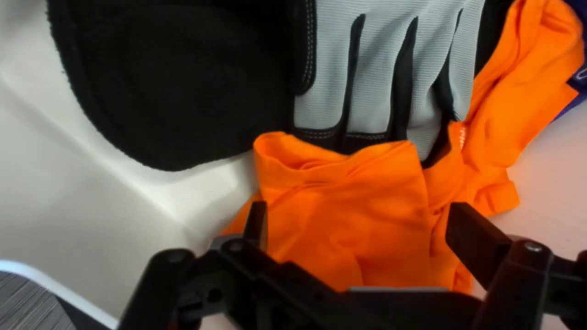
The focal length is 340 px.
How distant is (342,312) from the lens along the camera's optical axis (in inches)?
3.01

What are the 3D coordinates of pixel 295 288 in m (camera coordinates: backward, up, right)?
(-0.087, -0.032, 0.000)

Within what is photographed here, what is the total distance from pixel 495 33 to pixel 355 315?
17.1 cm

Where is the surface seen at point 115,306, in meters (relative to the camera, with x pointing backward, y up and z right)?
(-0.138, -0.058, -0.074)

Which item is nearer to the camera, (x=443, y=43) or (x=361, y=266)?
(x=443, y=43)

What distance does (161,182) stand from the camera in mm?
202

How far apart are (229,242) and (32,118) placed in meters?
0.136

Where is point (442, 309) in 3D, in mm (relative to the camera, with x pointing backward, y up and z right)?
(-88, -37, 39)

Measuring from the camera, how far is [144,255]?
0.174 metres

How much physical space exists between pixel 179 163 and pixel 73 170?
5.4 cm

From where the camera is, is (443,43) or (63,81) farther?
(63,81)

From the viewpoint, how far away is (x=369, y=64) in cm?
15.7

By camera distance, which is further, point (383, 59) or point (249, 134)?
point (249, 134)

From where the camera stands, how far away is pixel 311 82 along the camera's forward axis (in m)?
0.152

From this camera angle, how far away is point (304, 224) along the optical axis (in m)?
0.180

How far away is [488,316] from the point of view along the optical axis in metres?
0.075

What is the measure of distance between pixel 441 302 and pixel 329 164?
0.087 m

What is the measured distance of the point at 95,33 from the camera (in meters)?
0.143

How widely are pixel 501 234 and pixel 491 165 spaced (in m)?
0.094

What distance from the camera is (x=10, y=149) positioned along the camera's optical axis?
0.150 metres
